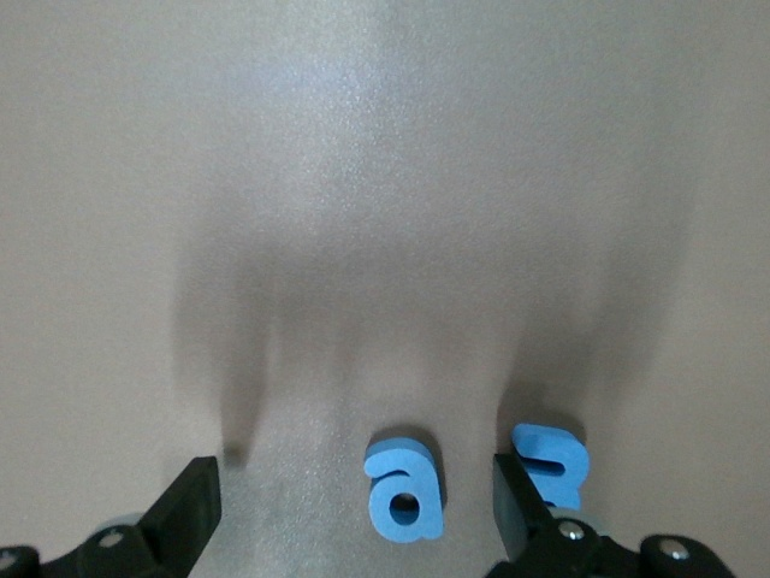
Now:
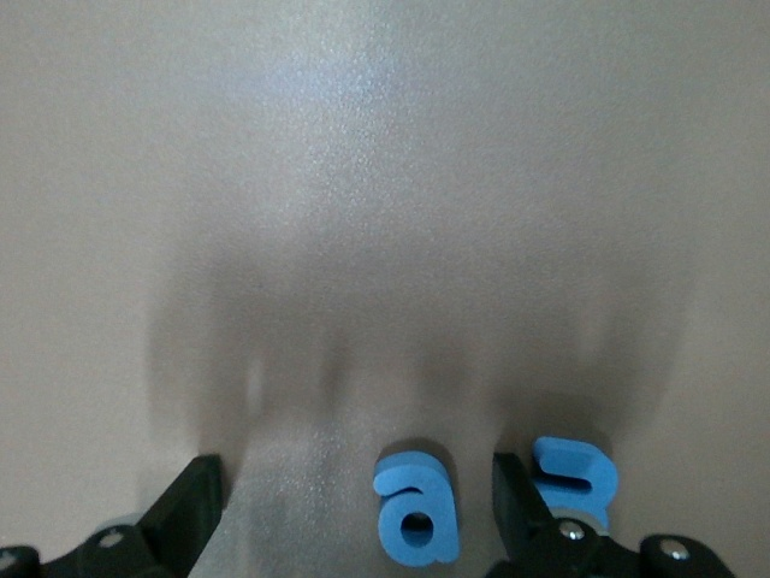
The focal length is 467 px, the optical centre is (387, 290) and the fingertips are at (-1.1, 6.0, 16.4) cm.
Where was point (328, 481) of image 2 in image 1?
[323, 465]
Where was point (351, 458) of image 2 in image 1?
[344, 443]
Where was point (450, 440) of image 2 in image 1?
[436, 425]
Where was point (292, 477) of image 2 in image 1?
[290, 462]
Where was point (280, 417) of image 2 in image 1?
[279, 406]
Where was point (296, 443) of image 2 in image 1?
[293, 430]
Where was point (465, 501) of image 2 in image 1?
[449, 483]
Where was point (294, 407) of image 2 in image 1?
[291, 397]
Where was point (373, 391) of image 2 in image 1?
[364, 382]
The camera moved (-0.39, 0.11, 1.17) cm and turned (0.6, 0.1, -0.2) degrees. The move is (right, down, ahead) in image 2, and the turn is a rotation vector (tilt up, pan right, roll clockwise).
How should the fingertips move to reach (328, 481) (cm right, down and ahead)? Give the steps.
Same point in image 1: (323, 465)
Lens distortion: small
With the camera's turn undone = (323, 465) rotated by (-0.6, -0.1, 0.2) degrees = (321, 470)
Disparity in y = 470 - 481 = -11 px
Pixels from centre = 470 - 290 = 180 px
Depth = (focal length * move down - pixels from centre * move ahead) / disparity = (467 * 0.11 - 180 * 1.17) / (-11) = (51.37 - 210.6) / (-11) = -159.23 / (-11) = 14.5 cm
Right of the camera = (x - centre x) * depth / focal length = (328 - 387) * 14.5 / 467 = -1.8 cm
Down from the camera = (y - centre y) * depth / focal length = (481 - 290) * 14.5 / 467 = 5.9 cm
Offset = (right, down, depth) - fingertips = (-1.8, 5.9, 14.5) - (-1.1, 6.0, 16.4) = (-0.7, -0.1, -1.9) cm
Is that point where the fingertips would close? yes
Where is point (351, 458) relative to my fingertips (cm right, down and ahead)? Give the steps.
Same point in image 1: (344, 443)
Lens distortion: small, but the point shifts too little to triangulate reliably
Depth by eye ≈ 14.7 cm
Right of the camera = (x - centre x) * depth / focal length = (351 - 387) * 14.7 / 467 = -1.1 cm
Down from the camera = (y - centre y) * depth / focal length = (458 - 290) * 14.7 / 467 = 5.3 cm
Offset = (right, down, depth) - fingertips = (-1.1, 5.3, 14.7) - (-1.1, 6.0, 16.4) = (0.0, -0.7, -1.7) cm
Is that point where the fingertips would close? yes
